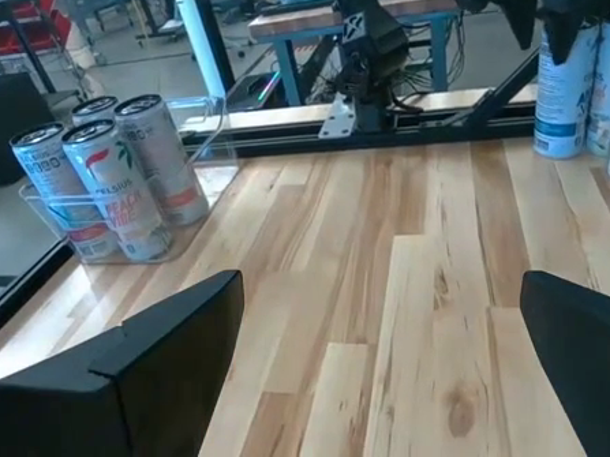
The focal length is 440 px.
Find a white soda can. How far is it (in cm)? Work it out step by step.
Location: (565, 79)
Endpoints: (537, 86), (590, 92)
Apparent size = sqrt((590 - 537)**2 + (92 - 86)**2) = 53 px
True size ~ 5.9 cm
Depth = focal length * true size / apparent size = 440 * 5.9 / 53 = 49.0 cm
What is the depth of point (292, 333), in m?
0.40
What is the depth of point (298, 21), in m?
1.61
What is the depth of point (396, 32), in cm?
57.7
